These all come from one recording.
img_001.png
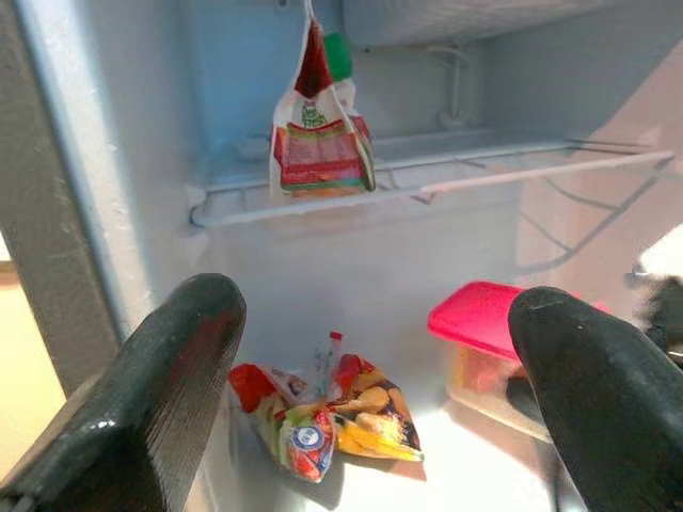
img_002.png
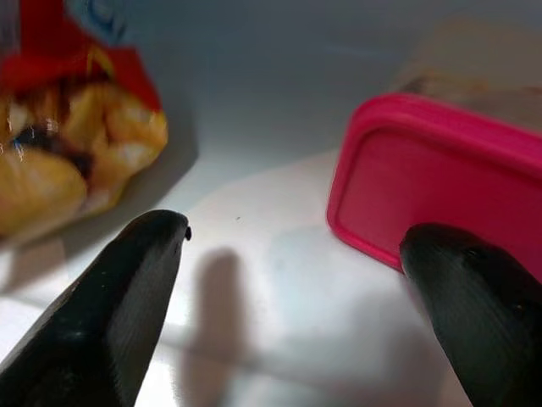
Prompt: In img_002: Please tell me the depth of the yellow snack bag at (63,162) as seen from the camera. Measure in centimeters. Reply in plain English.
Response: The depth is 10.9 cm.

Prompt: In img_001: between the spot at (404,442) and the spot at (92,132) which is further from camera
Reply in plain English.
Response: That's the spot at (404,442).

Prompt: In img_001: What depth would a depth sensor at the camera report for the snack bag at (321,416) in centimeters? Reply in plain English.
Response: Close to 28.0 cm.

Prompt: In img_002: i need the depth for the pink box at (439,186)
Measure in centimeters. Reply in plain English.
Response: Depth: 9.2 cm.

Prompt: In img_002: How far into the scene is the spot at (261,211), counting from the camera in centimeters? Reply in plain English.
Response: The camera is 14.1 cm from the spot at (261,211).

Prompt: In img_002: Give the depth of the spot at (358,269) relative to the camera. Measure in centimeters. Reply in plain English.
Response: Close to 12.3 cm.

